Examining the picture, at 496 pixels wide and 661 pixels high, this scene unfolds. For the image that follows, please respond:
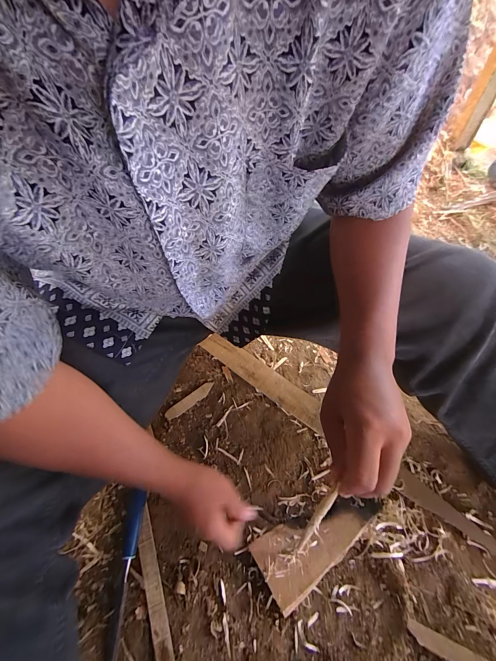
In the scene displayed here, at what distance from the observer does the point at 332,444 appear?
26.5 centimetres

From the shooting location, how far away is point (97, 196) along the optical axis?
174 mm

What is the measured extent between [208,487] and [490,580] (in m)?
0.466

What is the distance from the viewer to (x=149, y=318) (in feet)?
1.152

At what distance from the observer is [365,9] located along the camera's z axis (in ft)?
0.532

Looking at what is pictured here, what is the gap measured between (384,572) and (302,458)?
18.6 cm

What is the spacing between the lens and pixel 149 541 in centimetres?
40.8

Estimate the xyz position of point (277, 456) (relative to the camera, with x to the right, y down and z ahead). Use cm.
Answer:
(5.3, 22.6, 48.3)

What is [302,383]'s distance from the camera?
22.91 inches

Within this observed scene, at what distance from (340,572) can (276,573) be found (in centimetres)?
10.2

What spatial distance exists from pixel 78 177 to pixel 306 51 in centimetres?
15.9

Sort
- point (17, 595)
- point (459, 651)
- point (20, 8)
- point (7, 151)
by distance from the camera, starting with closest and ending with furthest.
point (20, 8), point (7, 151), point (17, 595), point (459, 651)

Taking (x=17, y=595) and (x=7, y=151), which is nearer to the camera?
(x=7, y=151)

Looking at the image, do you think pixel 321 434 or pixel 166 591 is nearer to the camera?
pixel 166 591

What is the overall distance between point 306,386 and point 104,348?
0.404 m

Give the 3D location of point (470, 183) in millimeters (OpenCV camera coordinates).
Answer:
(1013, -668, 1226)

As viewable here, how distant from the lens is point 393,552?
0.414 metres

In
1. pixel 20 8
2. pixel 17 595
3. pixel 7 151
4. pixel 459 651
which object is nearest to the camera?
pixel 20 8

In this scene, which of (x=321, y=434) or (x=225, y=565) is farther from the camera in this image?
(x=321, y=434)

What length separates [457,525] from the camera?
0.450m

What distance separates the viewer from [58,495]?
0.931ft

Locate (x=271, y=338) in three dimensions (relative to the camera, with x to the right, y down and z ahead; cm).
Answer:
(5.5, 1.8, 64.1)

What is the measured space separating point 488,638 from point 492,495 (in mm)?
199
